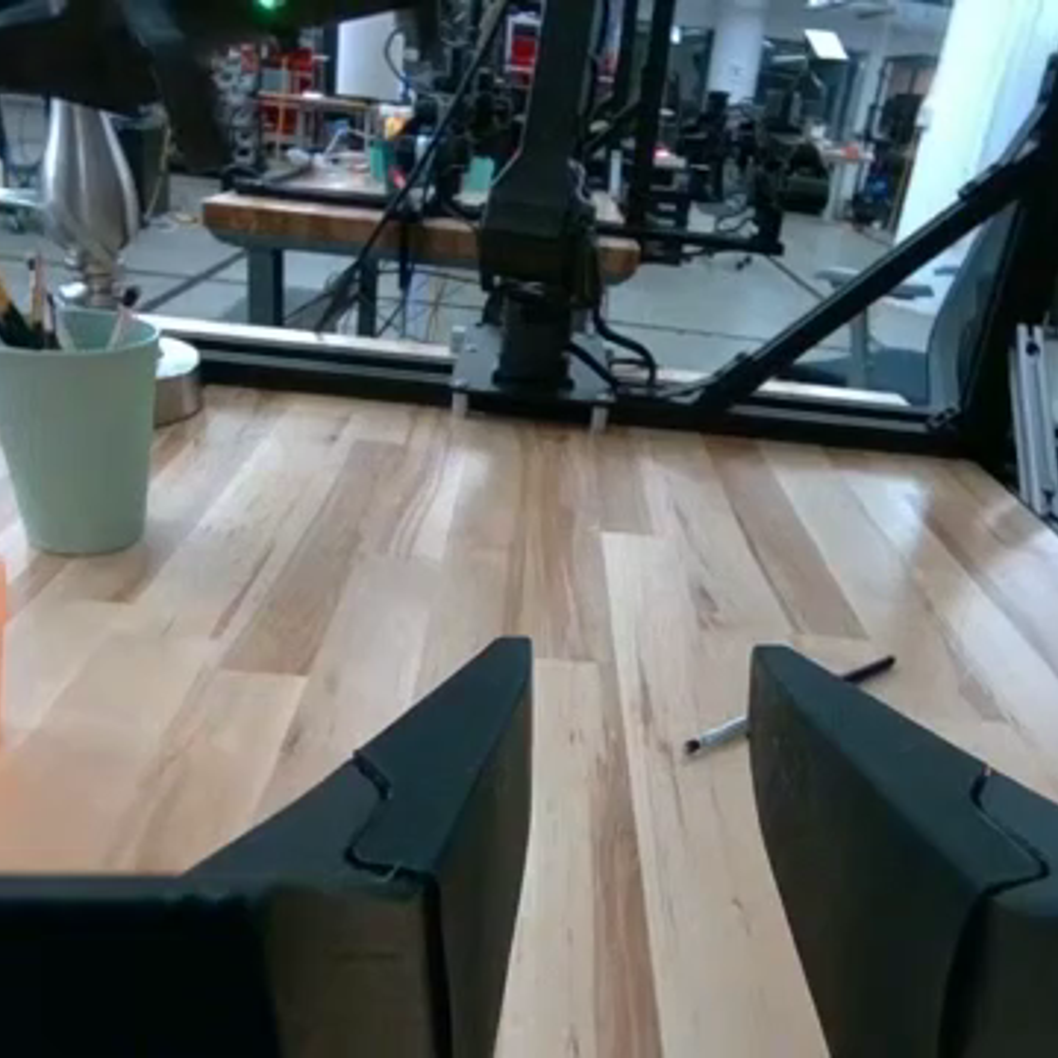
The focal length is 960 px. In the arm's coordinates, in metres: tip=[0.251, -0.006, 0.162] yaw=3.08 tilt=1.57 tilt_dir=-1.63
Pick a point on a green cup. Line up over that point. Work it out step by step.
Green cup: pixel (77, 433)
Spot straight below the gripper: below the image
Gap right in the image: about -0.233 m
Gap up in the image: about 0.338 m
Image right, in the arm's axes = (cos(yaw), sin(yaw)) = (cos(3.08), sin(3.08)) = (-0.998, 0.062)
Image up, in the arm's axes = (-sin(yaw), cos(yaw)) = (-0.062, -0.998)
Move = gap right * image right + gap up * image up = -0.233 * (-0.998, 0.062) + 0.338 * (-0.062, -0.998) = (0.212, -0.352) m
New position = tip + move = (0.251, -0.006) + (0.212, -0.352) = (0.463, -0.358) m
Distance to move = sqrt(0.212^2 + (-0.352)^2) = 0.411 m
Lined up before moving (within 0.02 m)? 0.411 >= 0.02, so no
